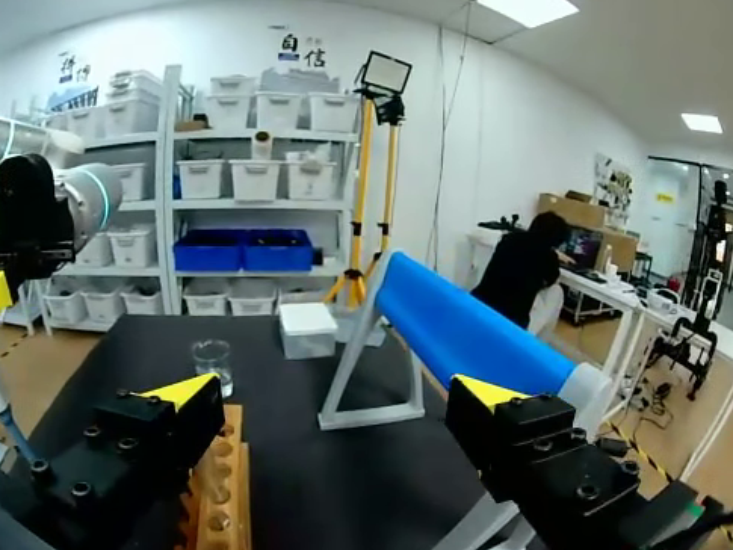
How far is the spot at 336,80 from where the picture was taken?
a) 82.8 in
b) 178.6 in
a)
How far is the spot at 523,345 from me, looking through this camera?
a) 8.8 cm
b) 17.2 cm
b)
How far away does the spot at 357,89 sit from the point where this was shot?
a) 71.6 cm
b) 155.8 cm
b)
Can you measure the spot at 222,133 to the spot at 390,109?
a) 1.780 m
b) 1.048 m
b)
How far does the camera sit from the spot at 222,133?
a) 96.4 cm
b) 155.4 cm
b)
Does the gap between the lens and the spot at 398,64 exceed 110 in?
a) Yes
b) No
b)
